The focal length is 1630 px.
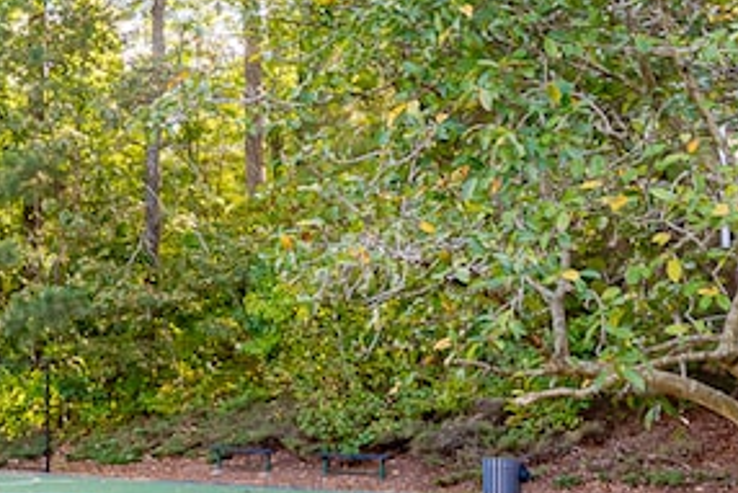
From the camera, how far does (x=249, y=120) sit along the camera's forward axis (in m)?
8.36

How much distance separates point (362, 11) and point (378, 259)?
3.66 ft

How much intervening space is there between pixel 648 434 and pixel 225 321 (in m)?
7.80

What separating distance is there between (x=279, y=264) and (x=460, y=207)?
0.89m

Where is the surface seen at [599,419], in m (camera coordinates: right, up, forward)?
(3.02, -2.28, 21.98)

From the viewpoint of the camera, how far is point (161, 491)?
20873 mm

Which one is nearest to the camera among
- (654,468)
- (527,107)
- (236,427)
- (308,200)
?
(527,107)

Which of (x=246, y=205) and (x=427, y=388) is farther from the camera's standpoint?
(x=246, y=205)

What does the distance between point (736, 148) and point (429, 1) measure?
1.43 m

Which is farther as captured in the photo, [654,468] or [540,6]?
[654,468]

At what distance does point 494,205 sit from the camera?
691 centimetres

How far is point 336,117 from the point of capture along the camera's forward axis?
8461 millimetres

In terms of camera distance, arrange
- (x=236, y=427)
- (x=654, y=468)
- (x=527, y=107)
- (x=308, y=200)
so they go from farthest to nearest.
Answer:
(x=236, y=427) → (x=654, y=468) → (x=308, y=200) → (x=527, y=107)

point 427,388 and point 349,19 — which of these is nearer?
point 349,19

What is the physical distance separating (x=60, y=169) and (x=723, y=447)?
12.3m

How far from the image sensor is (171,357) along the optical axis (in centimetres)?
2688

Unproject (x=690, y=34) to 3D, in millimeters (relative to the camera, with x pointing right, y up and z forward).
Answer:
(1430, 949, 7483)

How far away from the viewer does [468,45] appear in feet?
23.1

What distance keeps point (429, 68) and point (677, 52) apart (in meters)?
1.07

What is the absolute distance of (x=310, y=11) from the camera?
785 cm

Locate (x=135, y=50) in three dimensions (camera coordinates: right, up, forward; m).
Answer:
(-4.44, 3.74, 30.72)

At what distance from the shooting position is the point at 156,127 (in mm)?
7815

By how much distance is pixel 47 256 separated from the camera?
27.8m
